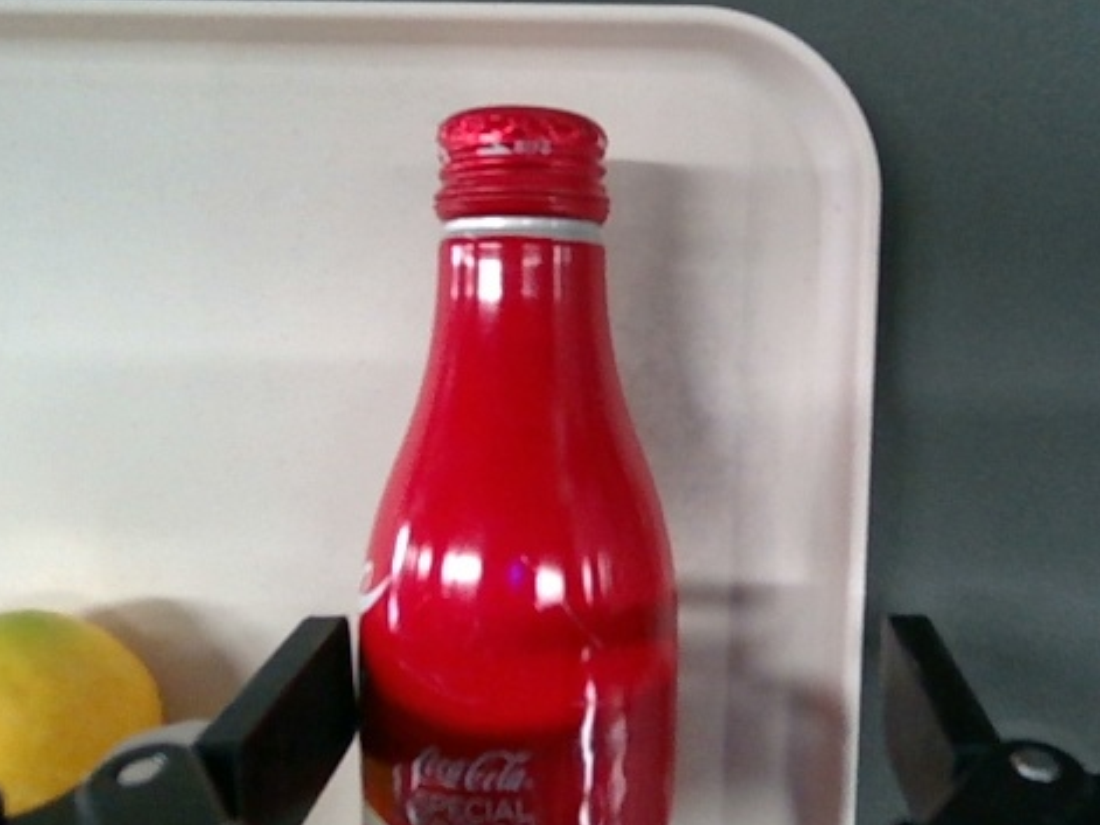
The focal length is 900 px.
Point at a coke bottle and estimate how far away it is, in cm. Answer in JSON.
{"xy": [517, 625], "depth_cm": 12.6}
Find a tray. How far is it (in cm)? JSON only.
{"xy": [173, 227], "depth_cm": 18.5}
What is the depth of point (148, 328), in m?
0.18
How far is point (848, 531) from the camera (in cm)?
17.2
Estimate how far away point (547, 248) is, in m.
0.14
